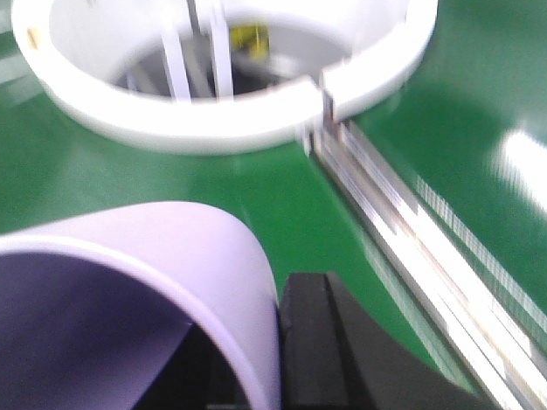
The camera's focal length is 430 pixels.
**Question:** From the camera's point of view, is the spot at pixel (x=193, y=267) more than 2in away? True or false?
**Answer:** true

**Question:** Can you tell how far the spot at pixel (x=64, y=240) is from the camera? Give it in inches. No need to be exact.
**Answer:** 3in

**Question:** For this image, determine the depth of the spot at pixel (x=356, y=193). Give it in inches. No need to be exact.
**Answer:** 20in

